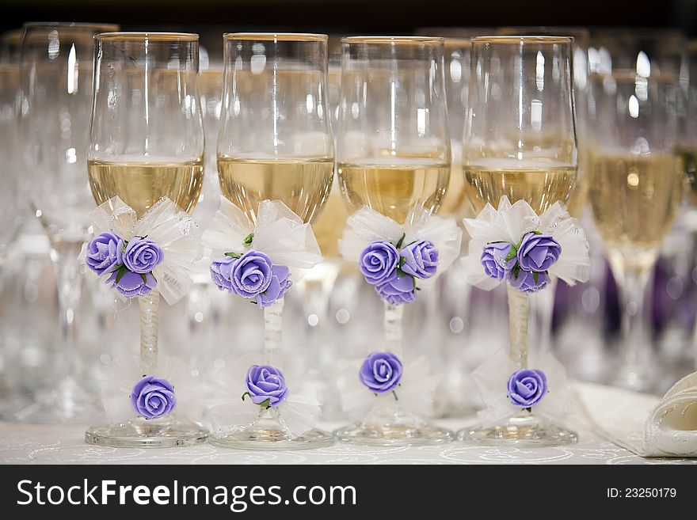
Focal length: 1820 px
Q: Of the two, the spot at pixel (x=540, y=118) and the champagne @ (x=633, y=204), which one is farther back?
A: the champagne @ (x=633, y=204)
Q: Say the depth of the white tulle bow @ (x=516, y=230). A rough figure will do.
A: 96cm
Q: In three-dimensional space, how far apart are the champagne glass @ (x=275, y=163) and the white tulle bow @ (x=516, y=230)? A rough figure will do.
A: 13cm
